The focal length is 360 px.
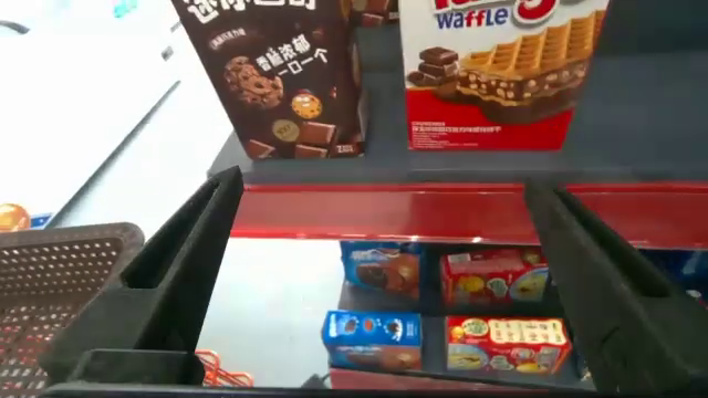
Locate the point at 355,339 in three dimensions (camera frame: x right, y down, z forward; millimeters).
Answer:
(3, 165, 440)

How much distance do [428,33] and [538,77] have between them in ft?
0.19

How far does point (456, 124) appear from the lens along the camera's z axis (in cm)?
19.9

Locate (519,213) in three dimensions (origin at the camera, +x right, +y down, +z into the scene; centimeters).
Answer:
(9.3, 0.5, 20.2)

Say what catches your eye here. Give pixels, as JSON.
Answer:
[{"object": "dark mesh plastic basket", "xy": [66, 275]}]

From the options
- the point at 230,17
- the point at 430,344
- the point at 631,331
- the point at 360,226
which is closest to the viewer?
the point at 631,331

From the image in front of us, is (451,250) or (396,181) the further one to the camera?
(451,250)

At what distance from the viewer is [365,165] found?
21.9cm

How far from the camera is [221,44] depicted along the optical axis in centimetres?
17.5

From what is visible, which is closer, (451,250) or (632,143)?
(632,143)

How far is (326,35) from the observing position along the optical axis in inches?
6.66

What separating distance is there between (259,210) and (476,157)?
137 mm

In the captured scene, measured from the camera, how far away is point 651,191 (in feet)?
0.60

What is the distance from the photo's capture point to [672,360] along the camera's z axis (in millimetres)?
65

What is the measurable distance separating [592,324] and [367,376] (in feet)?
1.44

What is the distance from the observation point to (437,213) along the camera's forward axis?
211 mm

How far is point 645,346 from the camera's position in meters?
0.07

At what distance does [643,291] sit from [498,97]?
127mm
